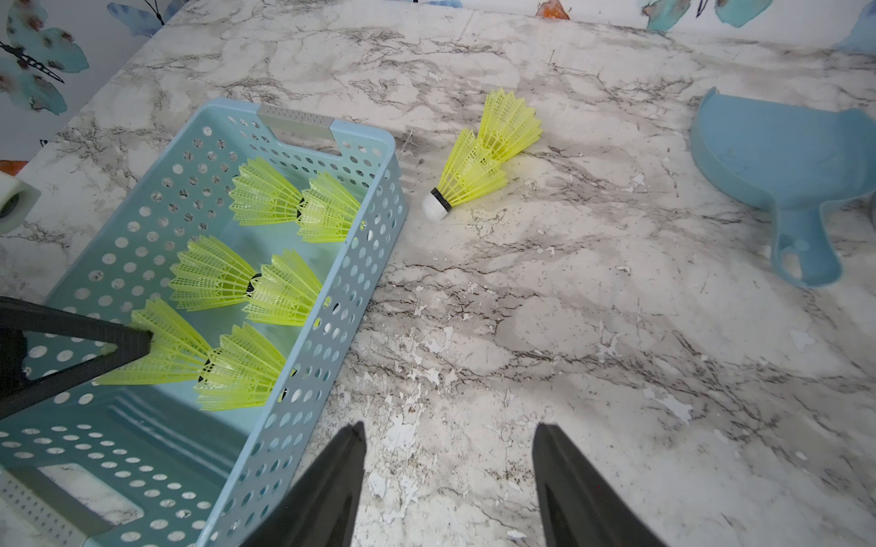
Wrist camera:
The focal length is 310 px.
> If you stood in front of the camera facing into its lens, which hand would be on the side of the blue dustpan: left or right?
left
> If a scanner bar swept this photo starting at its right side, which would it pass over sooner, the blue dustpan or the neon yellow shuttlecock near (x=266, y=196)?
the blue dustpan
> Which side should I shove the neon yellow shuttlecock from, left or right, so it slides out of the frame across the more distant side edge?
left
